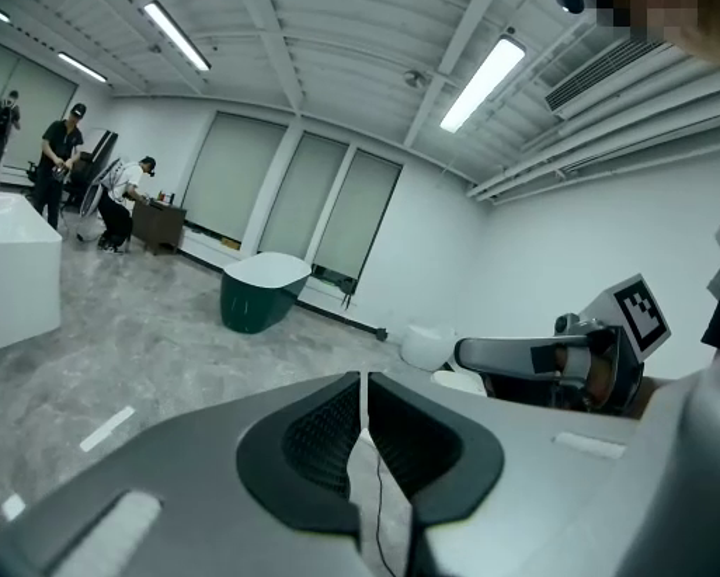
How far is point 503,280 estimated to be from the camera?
7.327 feet

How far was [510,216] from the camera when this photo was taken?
7.682 ft

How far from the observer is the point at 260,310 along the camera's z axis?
178.8cm

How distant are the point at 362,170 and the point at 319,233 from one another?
1158 millimetres

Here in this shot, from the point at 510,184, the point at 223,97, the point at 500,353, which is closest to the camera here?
the point at 500,353

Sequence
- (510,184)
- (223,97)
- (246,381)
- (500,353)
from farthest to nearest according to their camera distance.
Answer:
(223,97)
(510,184)
(246,381)
(500,353)

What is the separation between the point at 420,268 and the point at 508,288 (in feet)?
4.123

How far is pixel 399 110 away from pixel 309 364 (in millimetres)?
2967

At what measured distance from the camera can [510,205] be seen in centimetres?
238.7

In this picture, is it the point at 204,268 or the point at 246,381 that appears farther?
the point at 204,268

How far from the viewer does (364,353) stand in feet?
7.929

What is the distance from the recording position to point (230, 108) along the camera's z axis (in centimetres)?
253.9

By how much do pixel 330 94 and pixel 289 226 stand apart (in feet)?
6.364

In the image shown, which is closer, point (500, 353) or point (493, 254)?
point (500, 353)

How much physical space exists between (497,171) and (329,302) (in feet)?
10.053

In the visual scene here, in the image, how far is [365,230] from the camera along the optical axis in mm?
3050

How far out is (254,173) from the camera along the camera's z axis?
9.369ft

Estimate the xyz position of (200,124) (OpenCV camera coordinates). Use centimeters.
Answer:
(-275.0, -273.9, 249.9)

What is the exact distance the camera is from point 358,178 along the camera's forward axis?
2913 mm

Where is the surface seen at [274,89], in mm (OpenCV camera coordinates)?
(-1239, -2809, 2171)

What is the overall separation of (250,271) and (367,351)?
5.273 feet

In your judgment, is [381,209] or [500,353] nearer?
[500,353]

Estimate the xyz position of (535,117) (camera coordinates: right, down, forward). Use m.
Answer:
(1.637, -1.565, 1.257)
